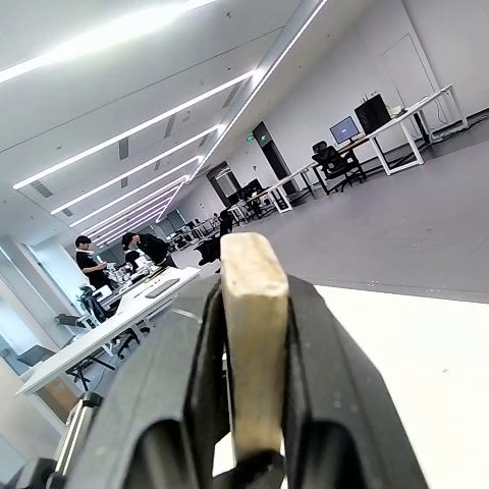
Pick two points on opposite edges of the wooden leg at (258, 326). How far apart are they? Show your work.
Physical size ≈ 6.0 cm
Opposite edges: (251, 233), (268, 449)
Size in the image = √((268 − 251)² + (449 − 233)²) = 217 px
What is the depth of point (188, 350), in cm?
6.2
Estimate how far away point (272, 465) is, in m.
0.086
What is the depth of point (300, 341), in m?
0.063
